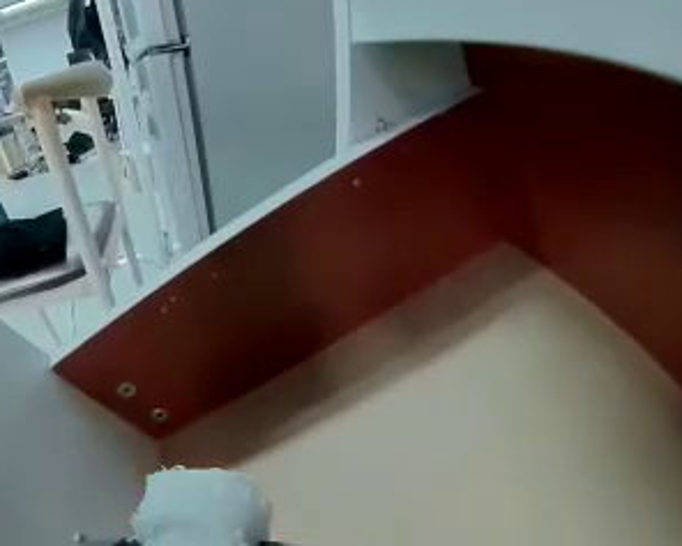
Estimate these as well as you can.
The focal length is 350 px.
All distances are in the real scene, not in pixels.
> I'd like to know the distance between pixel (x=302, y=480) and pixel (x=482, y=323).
~13.3 centimeters
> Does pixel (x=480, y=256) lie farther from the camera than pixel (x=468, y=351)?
yep
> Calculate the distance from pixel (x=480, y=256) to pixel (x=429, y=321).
~5.9 centimeters
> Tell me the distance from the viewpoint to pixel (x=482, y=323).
~20.9 centimeters
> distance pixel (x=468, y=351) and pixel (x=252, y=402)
~13.2 centimeters
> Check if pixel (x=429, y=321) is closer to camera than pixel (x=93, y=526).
nope
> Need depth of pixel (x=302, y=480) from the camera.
~16.4 centimeters
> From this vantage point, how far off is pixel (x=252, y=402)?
~21.0 centimeters
